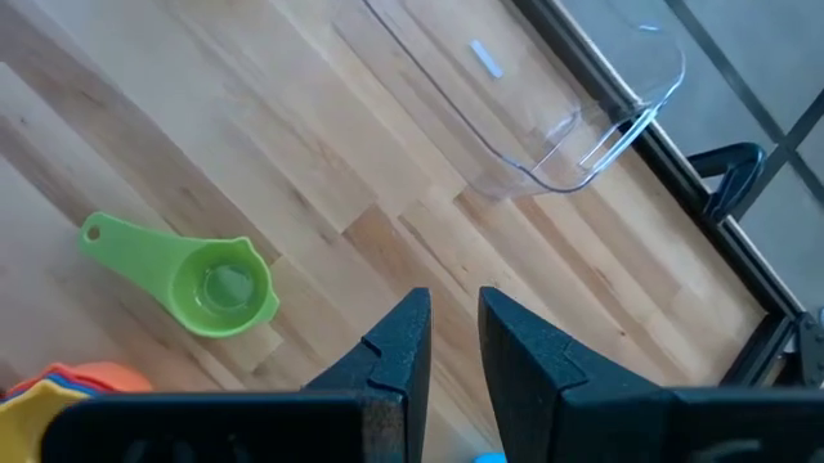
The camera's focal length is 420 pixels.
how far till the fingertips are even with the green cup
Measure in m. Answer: 0.182
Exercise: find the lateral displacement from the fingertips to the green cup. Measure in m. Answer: 0.170 to the left
